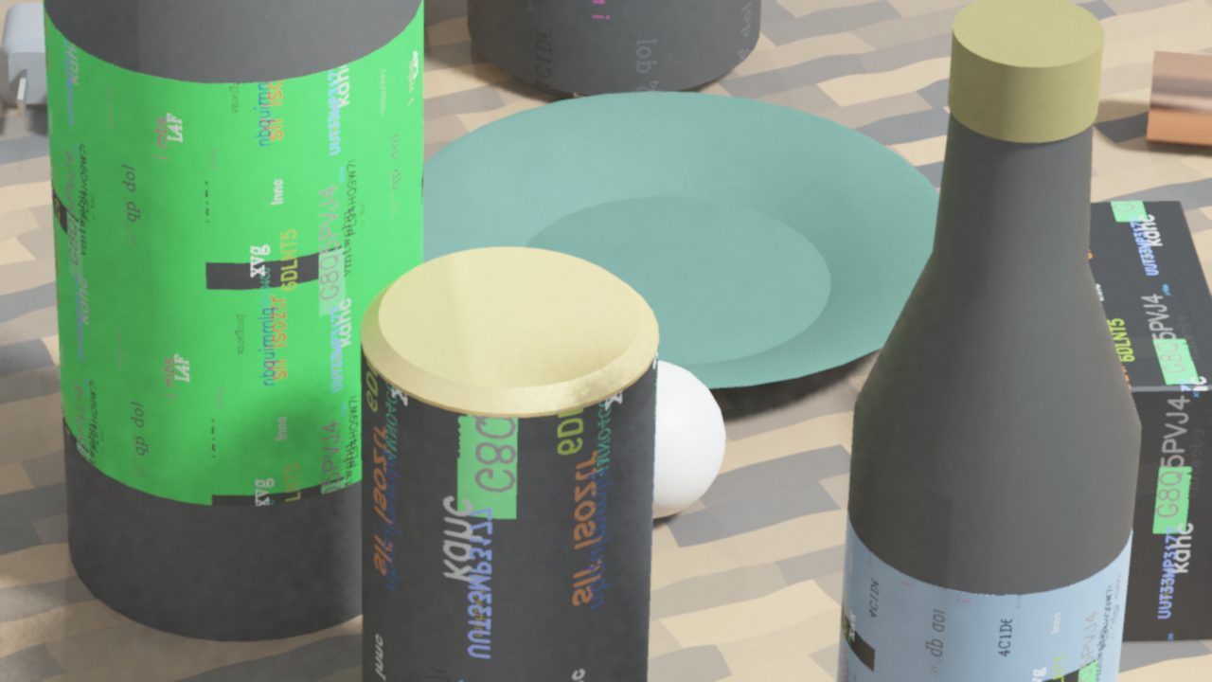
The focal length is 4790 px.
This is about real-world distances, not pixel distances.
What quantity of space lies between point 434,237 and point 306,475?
0.166 meters

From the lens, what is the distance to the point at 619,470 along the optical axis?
3.455 ft

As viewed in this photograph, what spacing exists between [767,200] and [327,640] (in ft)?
0.754

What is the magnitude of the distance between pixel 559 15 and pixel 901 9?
124 mm

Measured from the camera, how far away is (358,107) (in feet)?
3.581

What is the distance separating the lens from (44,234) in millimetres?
1314

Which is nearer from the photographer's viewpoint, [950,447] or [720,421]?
[950,447]

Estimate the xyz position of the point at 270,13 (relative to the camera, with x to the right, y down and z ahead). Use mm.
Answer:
(-75, -73, 1066)

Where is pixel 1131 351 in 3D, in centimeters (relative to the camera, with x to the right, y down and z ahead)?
(12.5, 0.3, 113.9)

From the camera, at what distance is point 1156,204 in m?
1.197

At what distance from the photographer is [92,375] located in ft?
3.723

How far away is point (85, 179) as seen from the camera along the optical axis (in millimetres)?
1105

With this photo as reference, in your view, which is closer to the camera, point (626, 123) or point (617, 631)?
point (617, 631)

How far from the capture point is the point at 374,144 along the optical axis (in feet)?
3.613

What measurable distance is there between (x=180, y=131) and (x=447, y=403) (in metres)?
0.099

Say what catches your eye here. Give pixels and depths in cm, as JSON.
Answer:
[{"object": "plate", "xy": [703, 221], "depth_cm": 132.0}]

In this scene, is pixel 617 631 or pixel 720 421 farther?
pixel 720 421

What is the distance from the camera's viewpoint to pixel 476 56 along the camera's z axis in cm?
140.3
